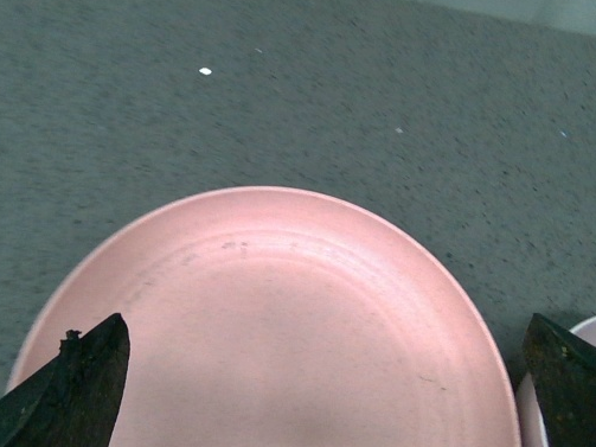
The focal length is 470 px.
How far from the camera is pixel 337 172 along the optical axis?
0.312m

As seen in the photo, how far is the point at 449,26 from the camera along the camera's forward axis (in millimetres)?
414

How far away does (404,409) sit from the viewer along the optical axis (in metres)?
0.233

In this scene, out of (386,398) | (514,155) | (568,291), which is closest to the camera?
(386,398)

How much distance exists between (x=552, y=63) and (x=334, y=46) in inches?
7.43

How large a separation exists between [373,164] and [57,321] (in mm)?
213

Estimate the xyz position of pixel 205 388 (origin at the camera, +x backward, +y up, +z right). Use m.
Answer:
(-0.224, -0.080, -0.045)

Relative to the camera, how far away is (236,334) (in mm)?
239

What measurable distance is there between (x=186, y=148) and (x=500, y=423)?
9.22 inches

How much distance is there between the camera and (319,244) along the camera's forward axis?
10.39 inches

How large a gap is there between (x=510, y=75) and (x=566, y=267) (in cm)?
17.2

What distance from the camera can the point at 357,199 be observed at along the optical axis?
0.304 metres

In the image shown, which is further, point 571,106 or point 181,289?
point 571,106

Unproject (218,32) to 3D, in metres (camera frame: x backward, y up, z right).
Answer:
(-0.367, 0.146, -0.061)

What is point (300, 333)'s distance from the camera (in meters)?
0.246

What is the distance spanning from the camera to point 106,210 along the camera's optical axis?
27.3 centimetres

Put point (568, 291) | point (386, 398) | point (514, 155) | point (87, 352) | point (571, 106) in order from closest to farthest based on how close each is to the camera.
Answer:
point (87, 352)
point (386, 398)
point (568, 291)
point (514, 155)
point (571, 106)

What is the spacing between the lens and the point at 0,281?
242 millimetres

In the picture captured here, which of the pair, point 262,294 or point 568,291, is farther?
point 568,291

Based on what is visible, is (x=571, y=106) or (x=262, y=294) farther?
(x=571, y=106)

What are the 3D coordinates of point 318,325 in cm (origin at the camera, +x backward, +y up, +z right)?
(-24.9, -5.4, 1.1)

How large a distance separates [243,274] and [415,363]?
10.1cm
